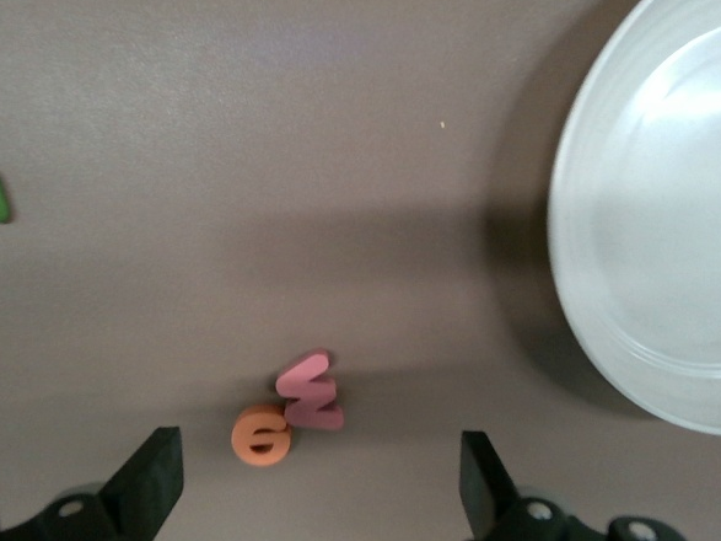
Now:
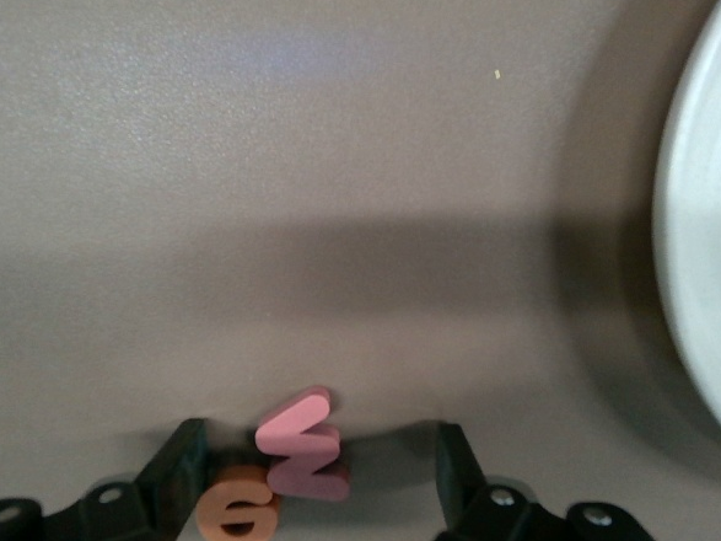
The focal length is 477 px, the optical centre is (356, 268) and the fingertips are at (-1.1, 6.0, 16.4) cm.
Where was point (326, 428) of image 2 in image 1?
[326, 378]
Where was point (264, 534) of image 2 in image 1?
[281, 452]
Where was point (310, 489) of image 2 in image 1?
[314, 422]
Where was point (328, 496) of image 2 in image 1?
[328, 426]
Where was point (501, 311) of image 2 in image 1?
[447, 283]
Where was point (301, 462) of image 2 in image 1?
[308, 403]
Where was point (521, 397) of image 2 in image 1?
[463, 348]
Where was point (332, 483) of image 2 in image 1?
[331, 417]
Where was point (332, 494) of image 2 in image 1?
[331, 425]
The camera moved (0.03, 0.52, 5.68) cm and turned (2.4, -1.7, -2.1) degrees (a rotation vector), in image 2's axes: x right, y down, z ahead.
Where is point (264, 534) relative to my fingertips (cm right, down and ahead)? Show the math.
Match in image 1: (281, 452)
Lens distortion: small
Corrected for the turn = (281, 452) rotated by (-2.4, 1.7, 2.1) degrees = (287, 472)
Disparity in y = 472 - 534 = -62 px
Pixels from centre = 472 - 268 = 204 px
Depth = (focal length * move down - pixels from centre * move ahead) / disparity = (477 * 0.52 - 204 * 5.68) / (-62) = (248.04 - 1158.72) / (-62) = -910.68 / (-62) = 14.7 cm
Right of the camera = (x - centre x) * depth / focal length = (264 - 356) * 14.7 / 477 = -2.8 cm
Down from the camera = (y - centre y) * depth / focal length = (534 - 268) * 14.7 / 477 = 8.2 cm
Offset = (right, down, depth) - fingertips = (-2.8, 8.2, 14.7) - (-1.1, 6.0, 16.4) = (-1.7, 2.2, -1.7) cm
Between the fingers? no
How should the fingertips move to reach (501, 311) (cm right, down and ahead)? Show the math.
Match in image 1: (447, 283)
Lens distortion: small
Corrected for the turn = (447, 283) rotated by (-2.4, 1.7, 2.1) degrees = (461, 307)
Disparity in x = 461 - 501 = -40 px
Pixels from centre = 461 - 356 = 105 px
Depth = (focal length * move right - pixels from centre * move ahead) / disparity = (477 * 0.03 - 105 * 5.68) / (-40) = (14.31 - 596.4) / (-40) = -582.09 / (-40) = 14.6 cm
Right of the camera = (x - centre x) * depth / focal length = (501 - 356) * 14.6 / 477 = 4.4 cm
Down from the camera = (y - centre y) * depth / focal length = (311 - 268) * 14.6 / 477 = 1.3 cm
Offset = (right, down, depth) - fingertips = (4.4, 1.3, 14.6) - (-1.1, 6.0, 16.4) = (5.5, -4.7, -1.8) cm
Between the fingers? no
